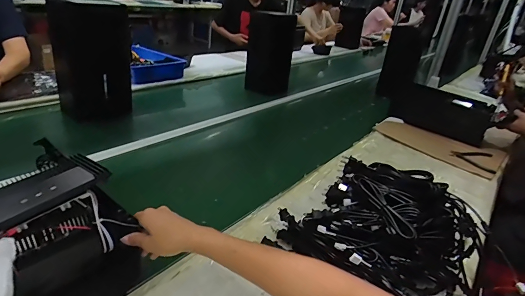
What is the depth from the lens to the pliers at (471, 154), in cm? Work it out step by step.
Opposite edges: (452, 154), (496, 171)
Physical size across the view ≈ 16.2 cm
Size in the image = √((496 - 452)² + (171 - 154)²) = 47 px
Focal length ≈ 340 px
Distance = focal length · physical size / size in the image = 340 · 16.2 / 47 = 117.2 cm
